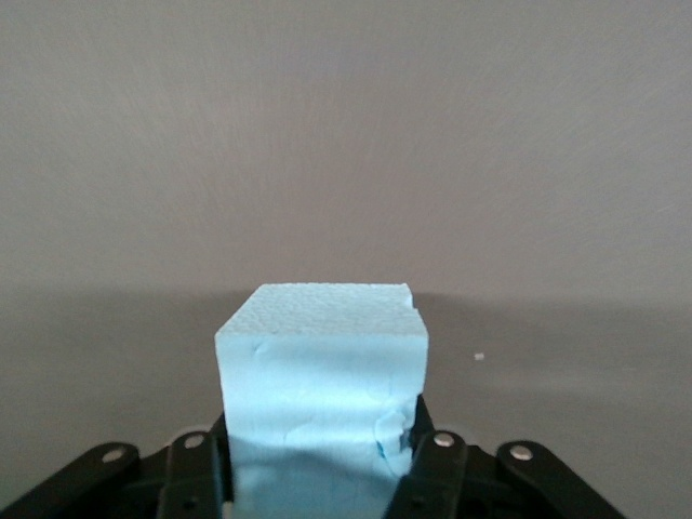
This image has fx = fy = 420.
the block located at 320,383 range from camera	112 mm
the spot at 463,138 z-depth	200 mm
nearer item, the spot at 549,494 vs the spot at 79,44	the spot at 549,494
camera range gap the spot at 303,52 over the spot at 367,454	78 mm
